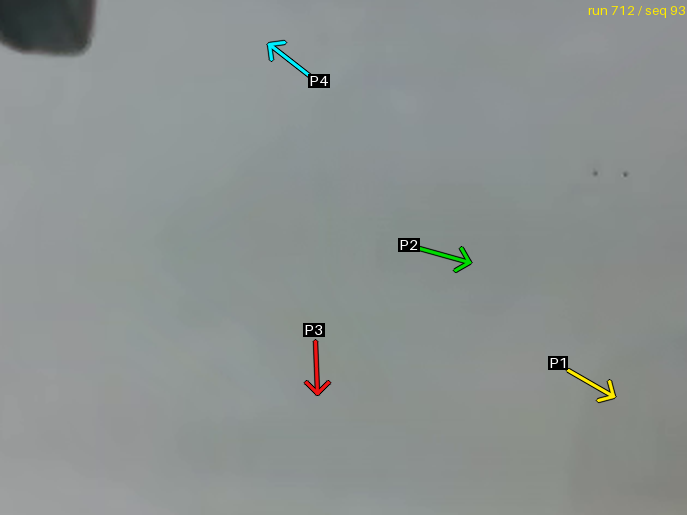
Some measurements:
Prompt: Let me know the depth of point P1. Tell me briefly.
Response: Maybe 46.9 centimeters.

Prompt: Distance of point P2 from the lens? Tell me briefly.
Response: About 45.4 centimeters.

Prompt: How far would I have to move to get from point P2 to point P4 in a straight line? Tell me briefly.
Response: Around 10.0 centimeters.

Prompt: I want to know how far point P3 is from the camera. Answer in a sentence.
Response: Point P3 sits about 48.2 centimeters away.

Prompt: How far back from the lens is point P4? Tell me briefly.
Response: Around 43.0 centimeters.

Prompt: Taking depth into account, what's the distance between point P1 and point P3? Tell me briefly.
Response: Just about 10.7 centimeters.

